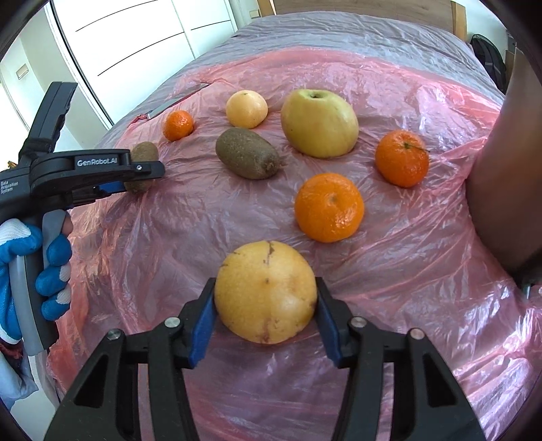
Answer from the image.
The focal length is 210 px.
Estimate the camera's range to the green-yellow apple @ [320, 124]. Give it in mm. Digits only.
148
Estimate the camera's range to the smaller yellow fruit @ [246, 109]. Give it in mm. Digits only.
209
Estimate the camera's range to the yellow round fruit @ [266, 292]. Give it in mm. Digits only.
83
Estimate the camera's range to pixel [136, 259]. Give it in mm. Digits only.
146
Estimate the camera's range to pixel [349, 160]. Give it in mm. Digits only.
163
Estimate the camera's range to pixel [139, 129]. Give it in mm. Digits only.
303
